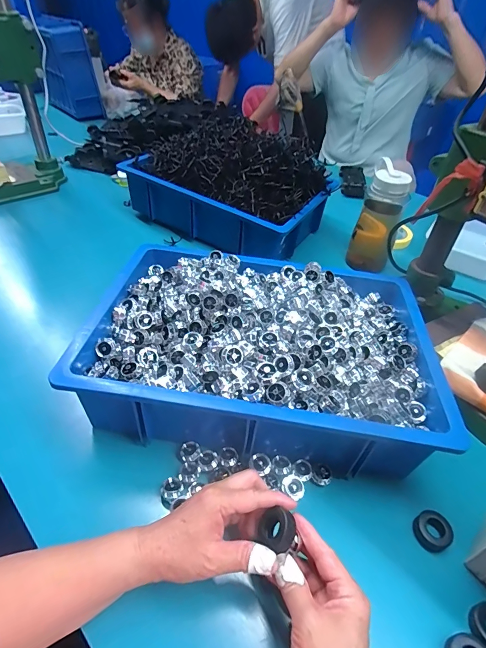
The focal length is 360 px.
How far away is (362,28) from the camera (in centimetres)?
139.7

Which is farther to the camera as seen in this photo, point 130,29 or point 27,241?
point 130,29

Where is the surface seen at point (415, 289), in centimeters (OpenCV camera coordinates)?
(30.9, -6.1, 64.5)

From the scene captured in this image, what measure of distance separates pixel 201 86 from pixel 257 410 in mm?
2398

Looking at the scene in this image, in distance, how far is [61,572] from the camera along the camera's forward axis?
1.001 ft

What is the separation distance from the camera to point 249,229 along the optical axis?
2.487 ft

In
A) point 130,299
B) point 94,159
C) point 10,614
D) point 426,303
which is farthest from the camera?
point 94,159

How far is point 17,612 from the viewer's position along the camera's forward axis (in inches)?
11.31

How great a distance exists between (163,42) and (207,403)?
252.8 centimetres

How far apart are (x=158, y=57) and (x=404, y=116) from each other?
5.103 feet

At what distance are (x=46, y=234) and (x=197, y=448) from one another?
87.8 centimetres

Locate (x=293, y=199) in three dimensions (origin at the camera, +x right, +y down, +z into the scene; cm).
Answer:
(10.9, -26.8, 77.4)

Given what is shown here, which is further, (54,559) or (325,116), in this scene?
(325,116)

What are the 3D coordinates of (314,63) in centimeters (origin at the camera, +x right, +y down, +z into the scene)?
(30.5, -111.1, 153.4)

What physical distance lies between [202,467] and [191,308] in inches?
8.52

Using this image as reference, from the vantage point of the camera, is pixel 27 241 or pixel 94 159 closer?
pixel 27 241

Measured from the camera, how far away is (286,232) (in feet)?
2.382

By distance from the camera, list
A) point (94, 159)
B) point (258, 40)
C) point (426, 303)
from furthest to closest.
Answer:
point (258, 40) → point (94, 159) → point (426, 303)

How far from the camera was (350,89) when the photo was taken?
1.526 m

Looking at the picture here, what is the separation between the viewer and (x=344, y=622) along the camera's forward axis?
0.278 metres

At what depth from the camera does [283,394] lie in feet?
1.255

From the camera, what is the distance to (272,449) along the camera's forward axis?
44.4 centimetres

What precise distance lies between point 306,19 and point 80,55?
1.214m
